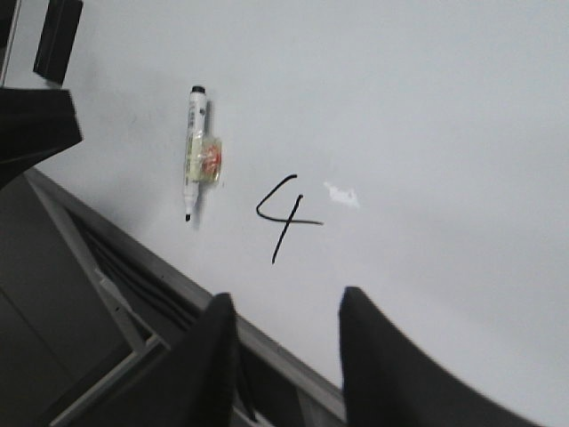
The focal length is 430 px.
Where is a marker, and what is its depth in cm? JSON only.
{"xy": [198, 101], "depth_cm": 43.2}
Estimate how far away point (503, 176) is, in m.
0.27
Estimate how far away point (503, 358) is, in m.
0.27
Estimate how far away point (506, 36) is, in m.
0.28
